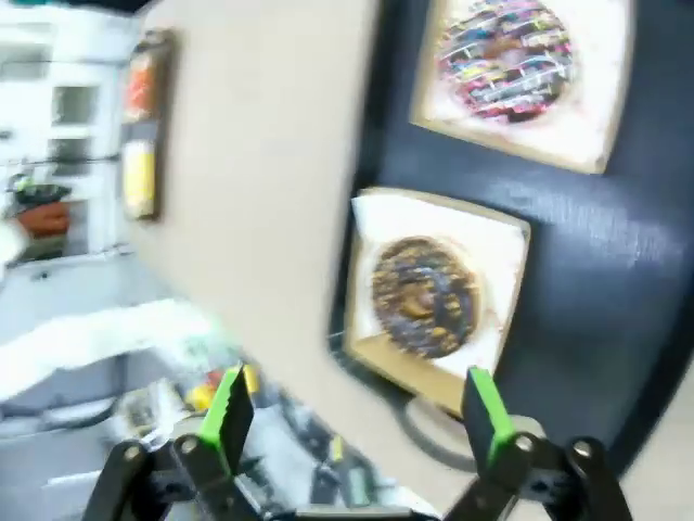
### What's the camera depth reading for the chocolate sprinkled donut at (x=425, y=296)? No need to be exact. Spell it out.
two hundred eighty-three millimetres

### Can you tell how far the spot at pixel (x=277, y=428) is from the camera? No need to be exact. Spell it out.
seven hundred eighty-nine millimetres

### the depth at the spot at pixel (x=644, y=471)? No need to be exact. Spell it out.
one hundred ninety-nine millimetres

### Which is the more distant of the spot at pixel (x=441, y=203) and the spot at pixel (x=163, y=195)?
the spot at pixel (x=163, y=195)

